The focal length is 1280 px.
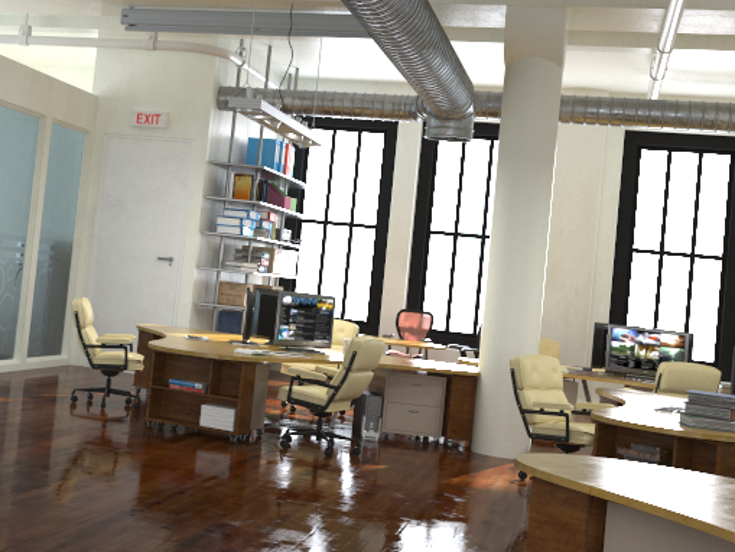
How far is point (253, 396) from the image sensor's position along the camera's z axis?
1142 centimetres

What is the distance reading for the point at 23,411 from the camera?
11.1 meters

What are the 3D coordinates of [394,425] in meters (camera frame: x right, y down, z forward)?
(0.22, 1.41, 12.68)

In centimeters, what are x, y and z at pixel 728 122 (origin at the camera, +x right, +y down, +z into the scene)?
(371, -166, 1471)

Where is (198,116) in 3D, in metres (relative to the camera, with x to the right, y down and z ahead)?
(-2.09, -2.00, 16.05)

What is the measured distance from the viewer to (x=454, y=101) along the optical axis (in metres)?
13.5

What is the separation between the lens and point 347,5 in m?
9.02

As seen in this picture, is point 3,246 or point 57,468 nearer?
point 57,468

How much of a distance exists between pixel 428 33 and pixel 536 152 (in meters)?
2.46

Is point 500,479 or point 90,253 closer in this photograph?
point 500,479

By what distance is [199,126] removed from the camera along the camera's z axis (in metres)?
16.1

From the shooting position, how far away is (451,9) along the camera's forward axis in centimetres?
1260

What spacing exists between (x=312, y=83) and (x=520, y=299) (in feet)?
26.5

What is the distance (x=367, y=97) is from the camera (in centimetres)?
1599

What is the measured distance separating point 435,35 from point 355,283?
15069 millimetres

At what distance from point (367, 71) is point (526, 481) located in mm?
8817

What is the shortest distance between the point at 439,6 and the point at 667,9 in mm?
2000

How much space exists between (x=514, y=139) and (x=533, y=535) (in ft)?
22.8

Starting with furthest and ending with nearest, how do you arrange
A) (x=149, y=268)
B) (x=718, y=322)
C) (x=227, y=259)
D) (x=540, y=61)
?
(x=718, y=322)
(x=227, y=259)
(x=149, y=268)
(x=540, y=61)

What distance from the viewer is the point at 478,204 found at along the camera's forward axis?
25957mm

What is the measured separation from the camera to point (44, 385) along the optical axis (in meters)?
13.5

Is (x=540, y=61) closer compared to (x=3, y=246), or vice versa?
(x=540, y=61)

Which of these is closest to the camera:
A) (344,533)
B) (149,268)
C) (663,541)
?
(663,541)
